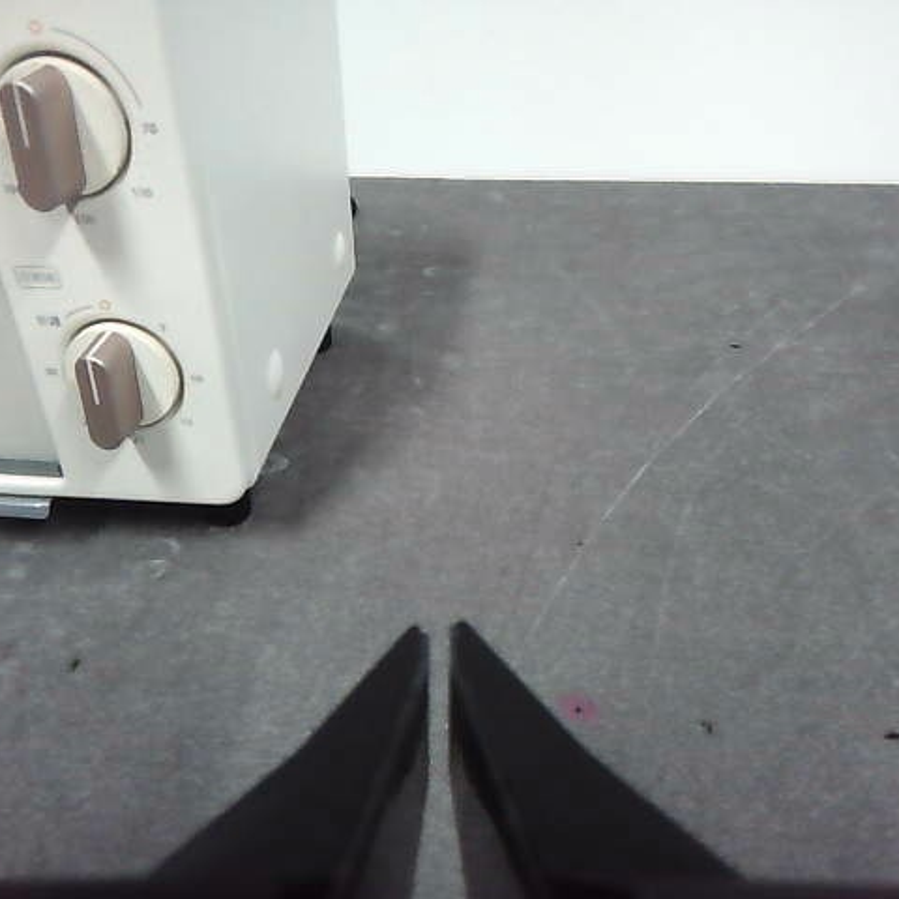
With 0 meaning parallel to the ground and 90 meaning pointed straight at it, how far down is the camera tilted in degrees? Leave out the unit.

34

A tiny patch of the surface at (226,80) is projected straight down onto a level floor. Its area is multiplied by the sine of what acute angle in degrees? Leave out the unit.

0

